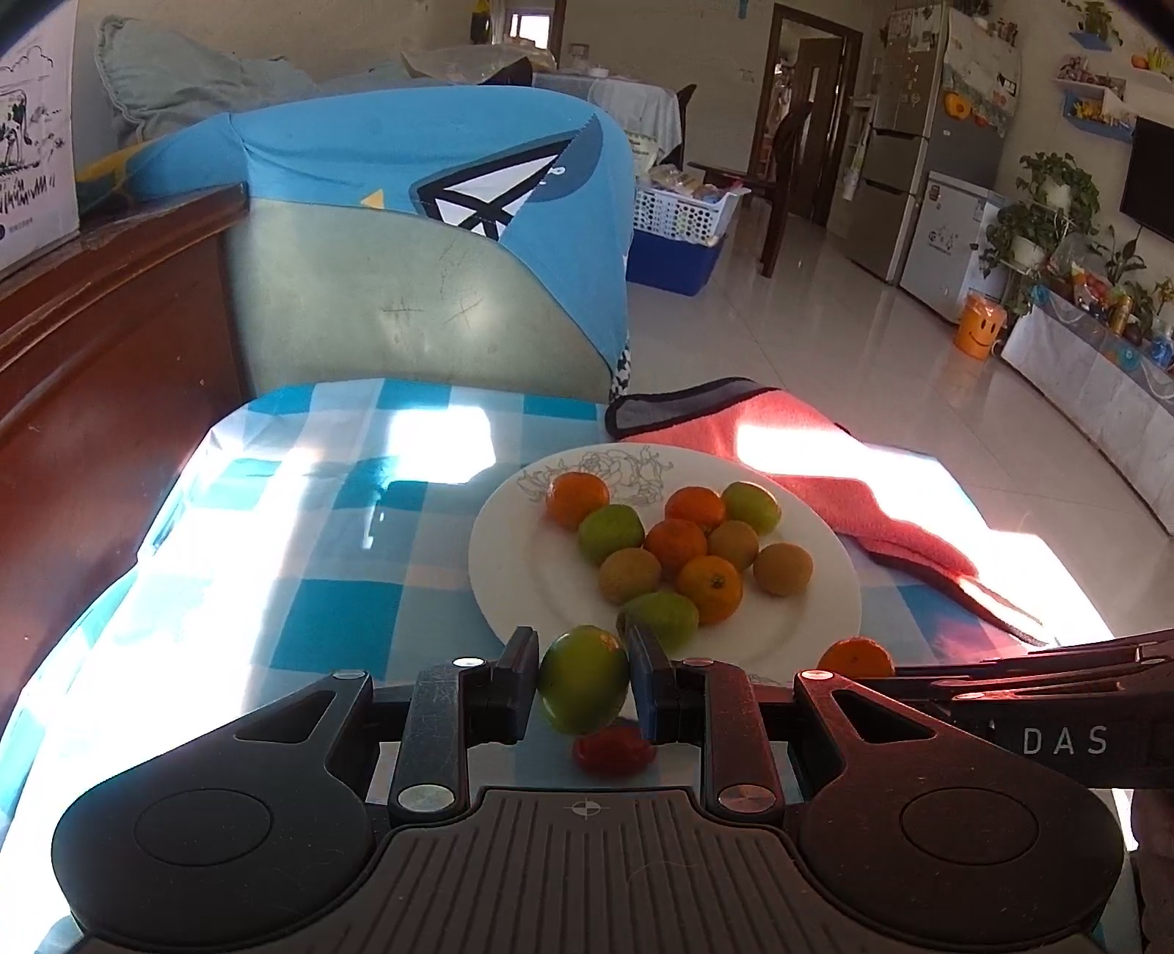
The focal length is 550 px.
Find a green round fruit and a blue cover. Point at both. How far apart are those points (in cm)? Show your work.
Green round fruit: at (752, 505), depth ≈ 29.9 cm
Blue cover: at (532, 170), depth ≈ 31.9 cm
Difference in the image plane ≈ 26.1 cm
Depth difference = 31.9 − 29.9 = 2.0 cm
Straight-line distance = √(difference in the image plane² + depth difference²) = √(26.1² + 2.0²) = 26.2 cm
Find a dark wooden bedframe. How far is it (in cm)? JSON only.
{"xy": [152, 392], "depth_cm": 26.1}
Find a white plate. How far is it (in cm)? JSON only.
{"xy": [527, 571], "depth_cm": 26.7}
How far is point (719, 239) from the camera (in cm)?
164.6
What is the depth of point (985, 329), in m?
1.789
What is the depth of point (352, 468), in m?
0.333
